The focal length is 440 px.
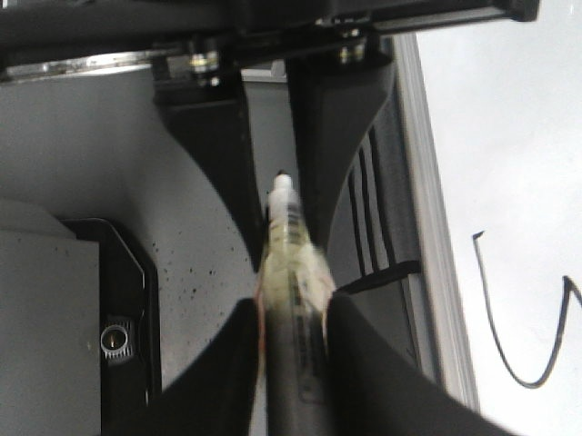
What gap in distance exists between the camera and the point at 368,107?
0.382ft

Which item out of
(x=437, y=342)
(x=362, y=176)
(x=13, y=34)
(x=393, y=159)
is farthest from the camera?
(x=362, y=176)

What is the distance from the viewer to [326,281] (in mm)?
125

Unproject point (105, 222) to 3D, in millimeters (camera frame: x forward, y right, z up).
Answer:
(953, -404, -29)

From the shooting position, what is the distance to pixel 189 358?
1025mm

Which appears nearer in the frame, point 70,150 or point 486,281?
point 486,281

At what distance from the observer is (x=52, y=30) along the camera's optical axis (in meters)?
0.100

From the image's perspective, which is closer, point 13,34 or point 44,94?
point 13,34

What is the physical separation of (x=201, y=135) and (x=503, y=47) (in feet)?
0.803

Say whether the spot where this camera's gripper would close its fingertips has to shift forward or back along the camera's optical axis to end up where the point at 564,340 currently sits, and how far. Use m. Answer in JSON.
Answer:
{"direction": "forward", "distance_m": 0.120}

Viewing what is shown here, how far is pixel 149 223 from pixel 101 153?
0.226 meters

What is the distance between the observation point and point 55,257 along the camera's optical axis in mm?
713

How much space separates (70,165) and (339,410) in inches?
46.55

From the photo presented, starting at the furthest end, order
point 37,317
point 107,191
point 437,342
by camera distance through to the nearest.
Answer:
1. point 107,191
2. point 37,317
3. point 437,342

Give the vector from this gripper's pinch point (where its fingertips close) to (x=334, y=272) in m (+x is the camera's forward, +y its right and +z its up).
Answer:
(0.505, 0.054, -0.057)

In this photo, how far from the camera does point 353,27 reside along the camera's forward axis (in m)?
0.112

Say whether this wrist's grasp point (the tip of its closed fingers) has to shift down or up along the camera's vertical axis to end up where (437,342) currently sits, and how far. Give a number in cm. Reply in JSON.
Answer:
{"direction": "down", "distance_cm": 5.4}

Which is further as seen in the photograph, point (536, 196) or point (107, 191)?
point (107, 191)

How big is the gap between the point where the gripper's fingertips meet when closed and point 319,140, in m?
0.051

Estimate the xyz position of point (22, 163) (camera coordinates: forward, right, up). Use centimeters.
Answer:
(110.0, -66.7, 10.9)

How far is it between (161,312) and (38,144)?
0.524 meters

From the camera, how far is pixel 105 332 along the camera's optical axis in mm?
808

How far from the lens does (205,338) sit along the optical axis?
104.3 centimetres

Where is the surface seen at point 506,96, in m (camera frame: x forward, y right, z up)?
(0.277, 0.130, 0.069)

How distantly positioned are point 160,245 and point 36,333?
465 mm

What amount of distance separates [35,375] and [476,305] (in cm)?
60.6

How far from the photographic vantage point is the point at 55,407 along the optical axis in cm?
65.1
